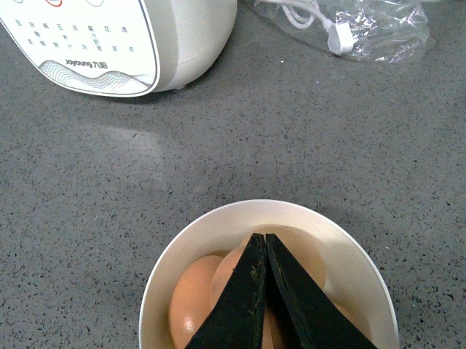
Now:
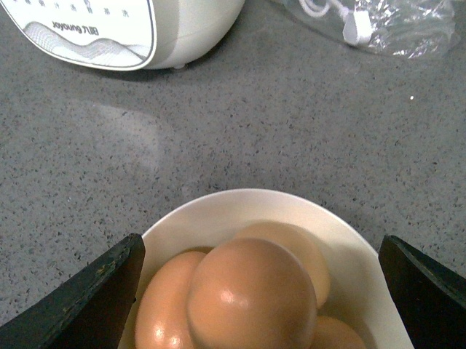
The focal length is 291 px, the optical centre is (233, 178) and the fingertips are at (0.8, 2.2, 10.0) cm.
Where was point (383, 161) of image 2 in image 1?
[369, 162]
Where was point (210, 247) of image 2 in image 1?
[223, 250]
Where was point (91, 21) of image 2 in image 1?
[100, 57]
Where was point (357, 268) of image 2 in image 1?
[348, 261]
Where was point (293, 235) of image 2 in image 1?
[293, 236]
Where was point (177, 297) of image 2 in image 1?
[201, 294]
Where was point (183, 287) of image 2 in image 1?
[205, 286]
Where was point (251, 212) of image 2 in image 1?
[256, 219]
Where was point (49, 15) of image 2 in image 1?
[62, 54]
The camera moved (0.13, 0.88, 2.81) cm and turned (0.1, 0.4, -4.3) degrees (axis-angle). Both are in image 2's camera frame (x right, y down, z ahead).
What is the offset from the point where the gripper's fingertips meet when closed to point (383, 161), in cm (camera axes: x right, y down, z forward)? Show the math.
Same point in image 1: (369, 162)
Lens distortion: small
Corrected for the turn = (369, 162) rotated by (-0.1, -0.4, 4.3) degrees = (367, 173)
Disparity in x = 367 - 383 = -16 px
Pixels from centre = 367 - 233 = 134 px
Depth = (focal length × move right - pixels from centre × move ahead) / disparity = (291 × 0.13 - 134 × 2.81) / (-16) = (37.83 - 376.54) / (-16) = -338.71 / (-16) = 21.2 cm
Right of the camera = (x - centre x) × depth / focal length = (383 - 233) × 21.2 / 291 = 10.9 cm
Down from the camera = (y - centre y) × depth / focal length = (161 - 178) × 21.2 / 291 = -1.2 cm
From the fingertips = (right, down, depth) - fingertips = (10.9, -1.2, 21.2) - (0.8, 2.2, 10.0) = (10.1, -3.4, 11.2) cm
Would closing now pinch that exact spot? no
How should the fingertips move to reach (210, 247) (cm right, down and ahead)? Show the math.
Same point in image 1: (223, 250)
Lens distortion: small
Corrected for the turn = (223, 250) rotated by (-0.1, -0.4, 4.3) degrees = (216, 250)
Disparity in x = 216 - 210 = 6 px, too small to triangulate
Depth by eye ≈ 14.7 cm
Right of the camera = (x - centre x) × depth / focal length = (210 - 233) × 14.7 / 291 = -1.2 cm
Down from the camera = (y - centre y) × depth / focal length = (247 - 178) × 14.7 / 291 = 3.5 cm
From the fingertips = (right, down, depth) - fingertips = (-1.2, 3.5, 14.7) - (0.8, 2.2, 10.0) = (-2.0, 1.3, 4.7) cm
Would closing now pinch that exact spot? no
